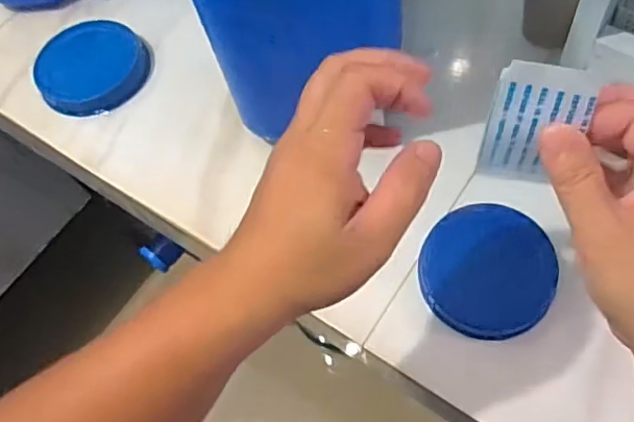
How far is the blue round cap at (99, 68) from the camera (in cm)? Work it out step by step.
Edge pixels: (32, 70), (151, 69)
Physical size ≈ 13.6 cm
Apparent size = √((151 - 32)² + (70 - 69)²) = 119 px
Focal length ≈ 590 px
Distance from the camera = focal length · physical size / apparent size = 590 · 13.6 / 119 = 67.4 cm
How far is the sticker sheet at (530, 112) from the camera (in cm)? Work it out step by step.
Edge pixels: (551, 64), (523, 179)
Physical size ≈ 6.3 cm
Apparent size = √((551 - 523)² + (179 - 64)²) = 118 px
Distance from the camera = focal length · physical size / apparent size = 590 · 6.3 / 118 = 31.5 cm
